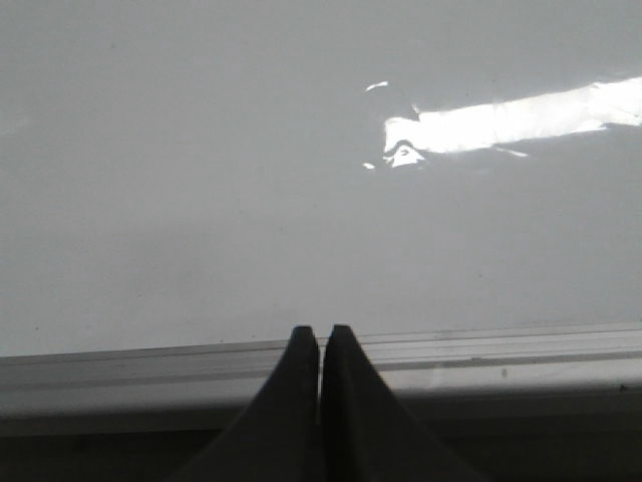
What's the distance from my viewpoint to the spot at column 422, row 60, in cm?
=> 22.8 cm.
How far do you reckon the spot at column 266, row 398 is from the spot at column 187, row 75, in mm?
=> 190 mm.
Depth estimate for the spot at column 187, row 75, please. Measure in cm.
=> 23.5 cm.
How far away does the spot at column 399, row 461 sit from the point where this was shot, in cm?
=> 6.5 cm.
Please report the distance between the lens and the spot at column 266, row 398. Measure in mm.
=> 81 mm.
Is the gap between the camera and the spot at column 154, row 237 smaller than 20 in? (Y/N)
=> Y.
